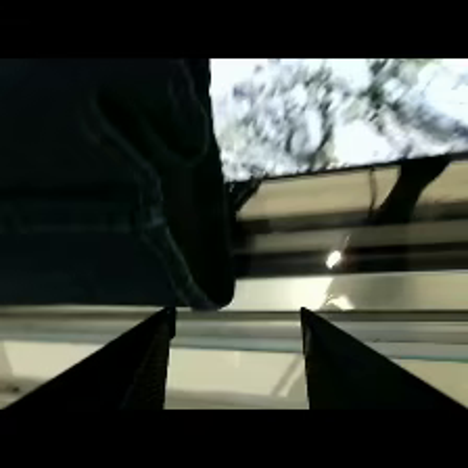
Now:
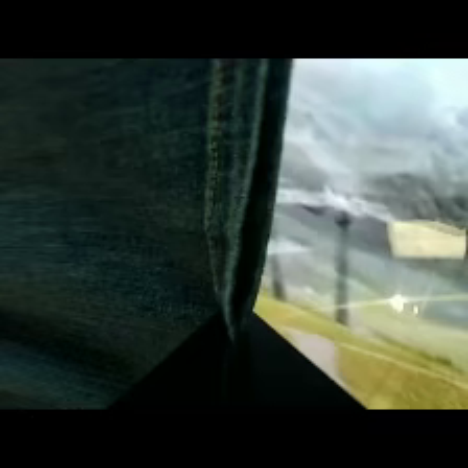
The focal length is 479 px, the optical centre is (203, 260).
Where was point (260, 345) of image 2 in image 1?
on the gripper
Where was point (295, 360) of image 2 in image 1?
on the gripper
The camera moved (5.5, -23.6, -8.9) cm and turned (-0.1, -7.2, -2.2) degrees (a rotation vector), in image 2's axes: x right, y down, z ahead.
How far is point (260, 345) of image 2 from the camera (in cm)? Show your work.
In image 1: it moves with the camera, so can't triangulate
Depth ~ 13.7 cm
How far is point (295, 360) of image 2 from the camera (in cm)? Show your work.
In image 1: it moves with the camera, so can't triangulate
Depth ~ 12.9 cm
